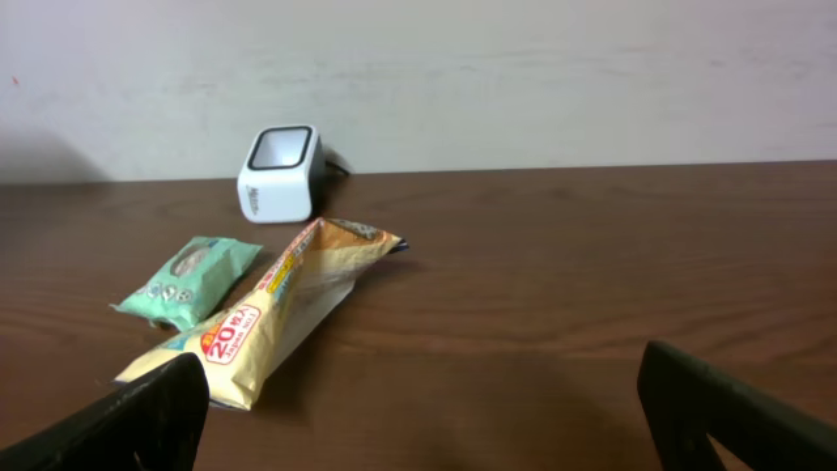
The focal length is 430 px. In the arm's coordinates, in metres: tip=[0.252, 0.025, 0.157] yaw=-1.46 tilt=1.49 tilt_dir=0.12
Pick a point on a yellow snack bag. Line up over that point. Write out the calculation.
Yellow snack bag: pixel (242, 342)
Going straight down, the gripper lands: below the image
Error right in the image ≈ -0.110 m
Error up in the image ≈ 0.118 m
Image right, in the arm's axes = (cos(yaw), sin(yaw)) = (cos(-1.46), sin(-1.46)) = (0.111, -0.994)
Image up, in the arm's axes = (-sin(yaw), cos(yaw)) = (0.994, 0.111)
Move = error right * image right + error up * image up = -0.110 * (0.111, -0.994) + 0.118 * (0.994, 0.111) = (0.105, 0.122) m
Target = tip + move = (0.252, 0.025) + (0.105, 0.122) = (0.357, 0.147) m
Length of the move = sqrt(0.105^2 + 0.122^2) = 0.161 m
Lined up before moving (within 0.02 m)? 0.161 >= 0.02, so no
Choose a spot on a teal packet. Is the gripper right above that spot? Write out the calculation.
Teal packet: pixel (181, 293)
Going straight down, the gripper lands: below the image
Error right in the image ≈ -0.213 m
Error up in the image ≈ 0.220 m
Image right, in the arm's axes = (cos(yaw), sin(yaw)) = (cos(-1.46), sin(-1.46)) = (0.111, -0.994)
Image up, in the arm's axes = (-sin(yaw), cos(yaw)) = (0.994, 0.111)
Move = error right * image right + error up * image up = -0.213 * (0.111, -0.994) + 0.220 * (0.994, 0.111) = (0.195, 0.236) m
Target = tip + move = (0.252, 0.025) + (0.195, 0.236) = (0.447, 0.261) m
Length of the move = sqrt(0.195^2 + 0.236^2) = 0.306 m
Lined up (within 0.02 m)? 0.306 >= 0.02, so no
